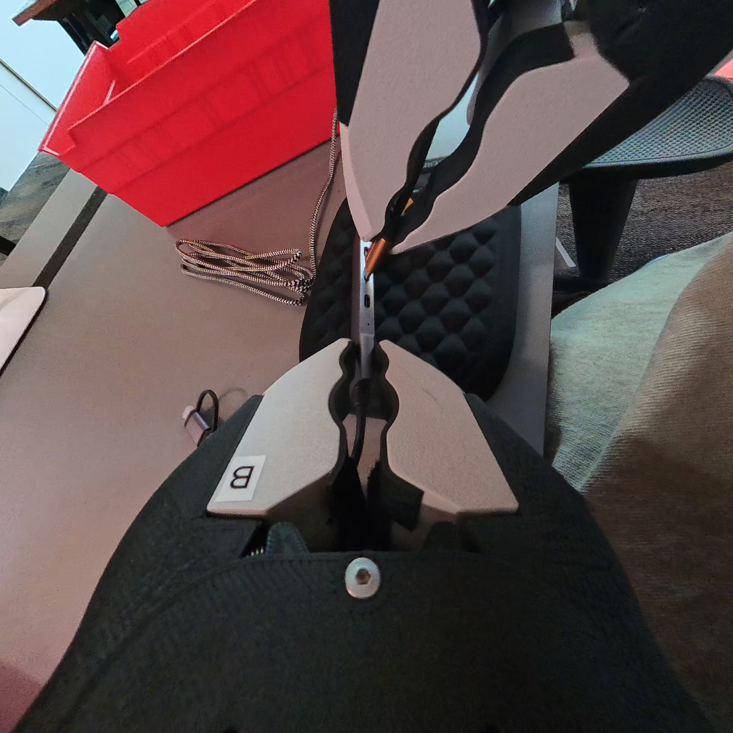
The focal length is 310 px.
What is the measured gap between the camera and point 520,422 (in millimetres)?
150

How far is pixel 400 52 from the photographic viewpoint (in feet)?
0.251

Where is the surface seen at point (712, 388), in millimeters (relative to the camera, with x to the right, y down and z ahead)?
(115, 7, 102)

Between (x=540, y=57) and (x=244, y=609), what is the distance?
132 millimetres

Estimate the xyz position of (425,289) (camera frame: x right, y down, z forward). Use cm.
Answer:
(3.4, -4.4, 17.4)

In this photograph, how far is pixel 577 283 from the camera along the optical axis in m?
0.393

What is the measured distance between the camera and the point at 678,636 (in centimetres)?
9.6

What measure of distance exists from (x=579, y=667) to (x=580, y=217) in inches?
16.04

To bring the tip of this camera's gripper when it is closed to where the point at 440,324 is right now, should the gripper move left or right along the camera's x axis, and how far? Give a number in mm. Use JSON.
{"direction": "right", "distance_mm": 40}

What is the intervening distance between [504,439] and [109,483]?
0.281 meters

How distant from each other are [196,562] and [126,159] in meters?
0.358

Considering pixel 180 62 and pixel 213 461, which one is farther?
pixel 180 62

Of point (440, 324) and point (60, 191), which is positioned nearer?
point (440, 324)

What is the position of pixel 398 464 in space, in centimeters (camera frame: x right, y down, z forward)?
(0.8, 2.3, 7.3)

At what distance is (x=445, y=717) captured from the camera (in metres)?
0.037

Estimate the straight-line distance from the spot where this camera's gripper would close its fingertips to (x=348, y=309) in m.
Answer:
0.050

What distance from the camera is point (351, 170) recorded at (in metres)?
0.107

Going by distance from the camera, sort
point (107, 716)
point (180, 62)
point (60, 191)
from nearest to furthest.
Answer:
point (107, 716)
point (180, 62)
point (60, 191)

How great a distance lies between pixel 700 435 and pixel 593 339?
0.251 feet

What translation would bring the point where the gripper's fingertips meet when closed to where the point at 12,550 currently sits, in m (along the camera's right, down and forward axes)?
(-0.274, 0.152, 0.094)

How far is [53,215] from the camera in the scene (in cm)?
49.0

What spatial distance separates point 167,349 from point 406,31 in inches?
10.70

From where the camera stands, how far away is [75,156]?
0.862 feet

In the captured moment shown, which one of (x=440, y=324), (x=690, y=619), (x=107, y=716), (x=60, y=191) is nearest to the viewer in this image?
(x=107, y=716)

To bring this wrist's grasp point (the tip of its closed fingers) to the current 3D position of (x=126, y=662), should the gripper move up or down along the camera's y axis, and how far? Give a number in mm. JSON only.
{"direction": "down", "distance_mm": 49}

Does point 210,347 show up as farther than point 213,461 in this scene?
Yes

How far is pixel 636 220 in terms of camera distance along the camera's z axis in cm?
90.6
